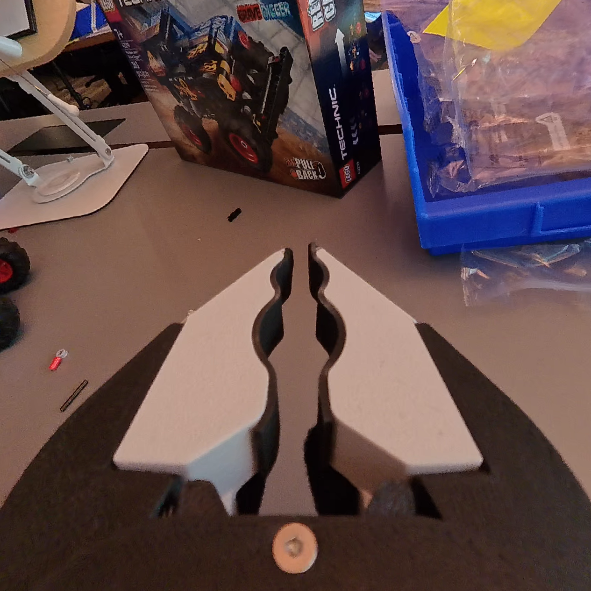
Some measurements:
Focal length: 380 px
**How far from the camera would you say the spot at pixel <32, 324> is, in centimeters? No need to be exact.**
about 34 cm

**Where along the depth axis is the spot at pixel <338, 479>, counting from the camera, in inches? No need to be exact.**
about 7 in

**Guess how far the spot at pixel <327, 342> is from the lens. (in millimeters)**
about 108 mm

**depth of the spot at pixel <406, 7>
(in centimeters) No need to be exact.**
about 32 cm

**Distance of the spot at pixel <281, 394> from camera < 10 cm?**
no

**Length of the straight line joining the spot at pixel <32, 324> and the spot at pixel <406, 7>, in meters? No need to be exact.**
about 0.43 m

